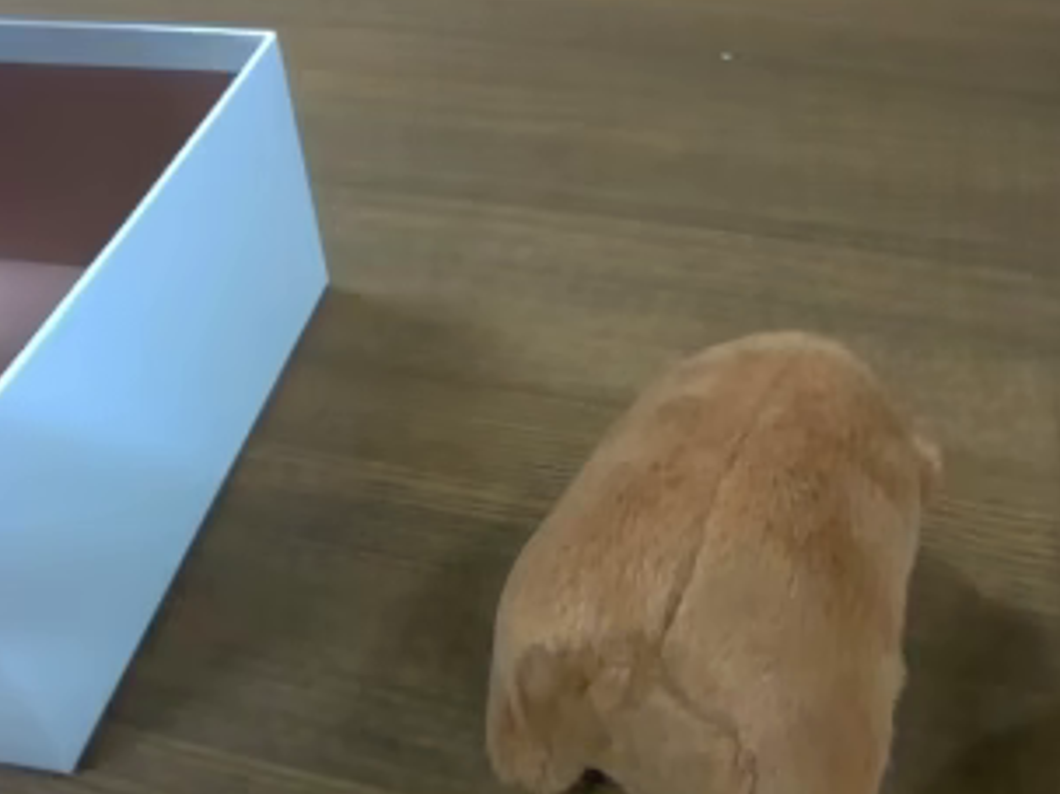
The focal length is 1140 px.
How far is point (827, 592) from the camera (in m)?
0.20
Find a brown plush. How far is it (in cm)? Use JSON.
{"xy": [697, 659], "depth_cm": 19.6}
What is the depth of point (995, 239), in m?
0.40
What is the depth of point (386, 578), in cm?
29.8
